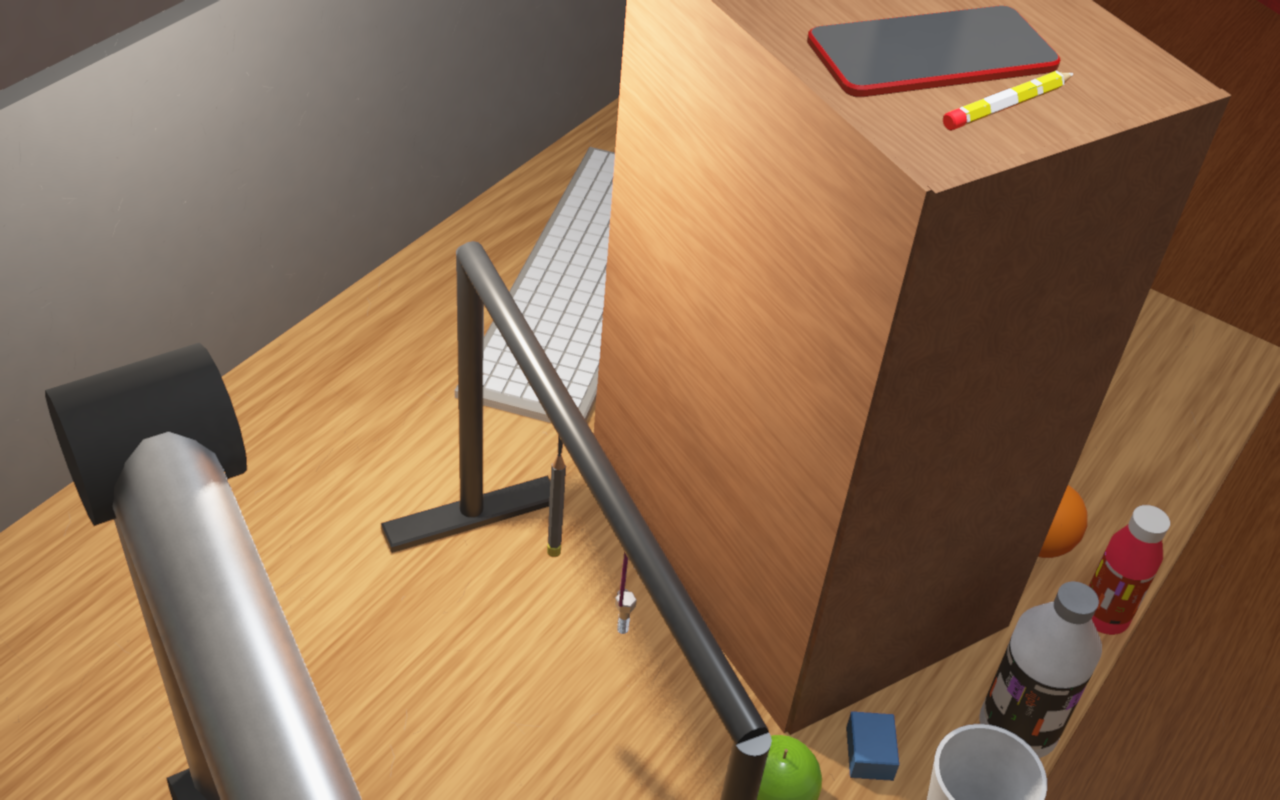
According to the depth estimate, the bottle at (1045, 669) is 111.6 centimetres from the camera.
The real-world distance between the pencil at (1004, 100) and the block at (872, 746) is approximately 53.8 centimetres.
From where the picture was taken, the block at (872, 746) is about 116.5 centimetres away.
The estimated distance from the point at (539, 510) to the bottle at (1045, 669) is 47.0 centimetres.
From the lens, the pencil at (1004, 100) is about 87.0 centimetres away.
